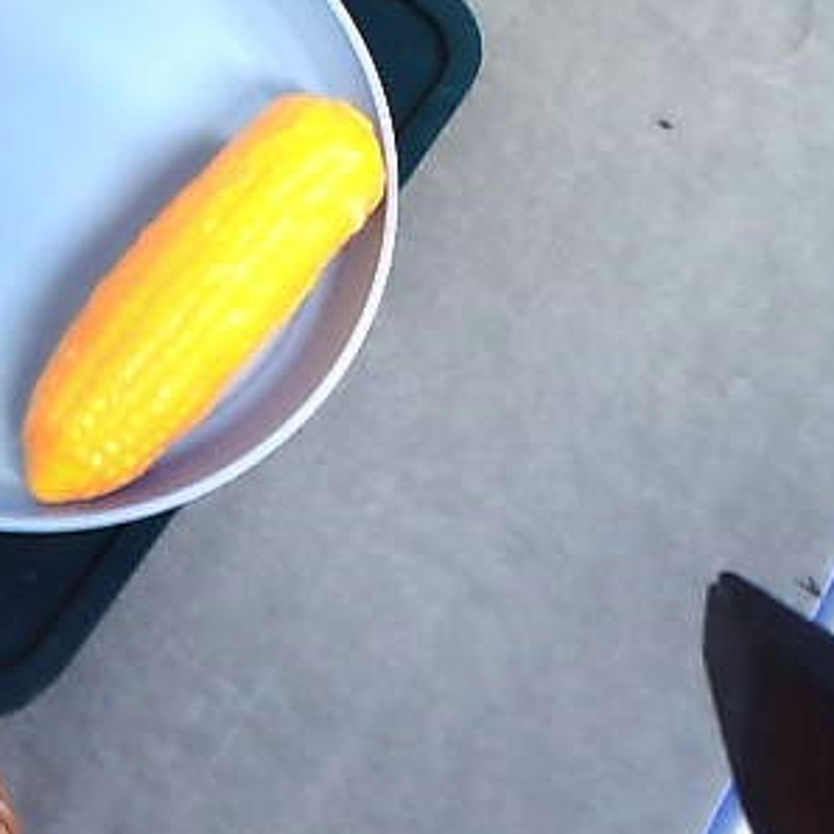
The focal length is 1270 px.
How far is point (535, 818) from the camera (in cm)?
38.7
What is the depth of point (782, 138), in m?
0.455
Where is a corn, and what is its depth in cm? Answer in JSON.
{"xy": [230, 258], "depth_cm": 35.0}
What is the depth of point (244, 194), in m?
0.358
